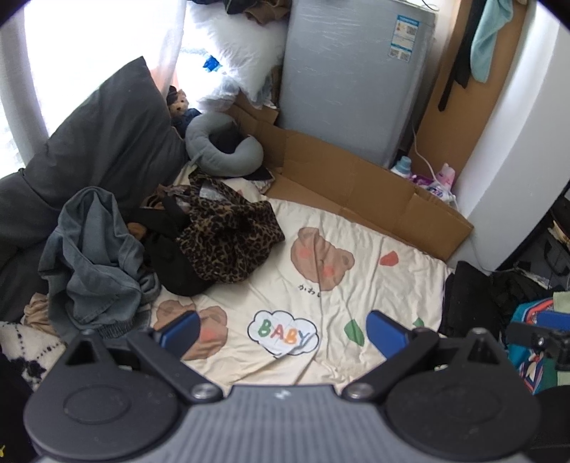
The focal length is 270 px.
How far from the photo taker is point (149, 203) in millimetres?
701

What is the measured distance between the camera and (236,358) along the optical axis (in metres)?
0.58

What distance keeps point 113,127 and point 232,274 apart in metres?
0.53

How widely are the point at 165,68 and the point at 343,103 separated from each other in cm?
59.1

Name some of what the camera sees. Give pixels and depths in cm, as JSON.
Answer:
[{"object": "folded black garment", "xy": [463, 299], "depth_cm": 68.7}, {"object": "leopard-print garment", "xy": [228, 235], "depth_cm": 64.2}, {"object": "cream bear-print blanket", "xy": [356, 285], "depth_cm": 73.6}, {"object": "grey appliance", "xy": [349, 78], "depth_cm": 65.6}, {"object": "dark pillow", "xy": [107, 142], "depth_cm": 56.1}]

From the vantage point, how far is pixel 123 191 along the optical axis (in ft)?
2.17

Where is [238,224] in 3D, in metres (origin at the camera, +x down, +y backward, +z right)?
(-0.068, -0.646, -0.108)

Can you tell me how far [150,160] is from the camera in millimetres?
707

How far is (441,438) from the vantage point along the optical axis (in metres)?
0.04

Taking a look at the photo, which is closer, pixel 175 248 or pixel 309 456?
pixel 309 456

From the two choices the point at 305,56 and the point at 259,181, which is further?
the point at 259,181

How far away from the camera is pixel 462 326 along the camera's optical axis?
25.19 inches

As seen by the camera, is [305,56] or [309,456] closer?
[309,456]

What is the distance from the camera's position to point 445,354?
0.08m

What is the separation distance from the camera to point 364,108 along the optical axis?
2.312 ft

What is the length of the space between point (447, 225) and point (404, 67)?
50.0 cm

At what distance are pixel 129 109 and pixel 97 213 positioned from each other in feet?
1.02

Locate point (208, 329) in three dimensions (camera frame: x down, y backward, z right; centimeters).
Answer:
(18.8, -61.0, -17.9)
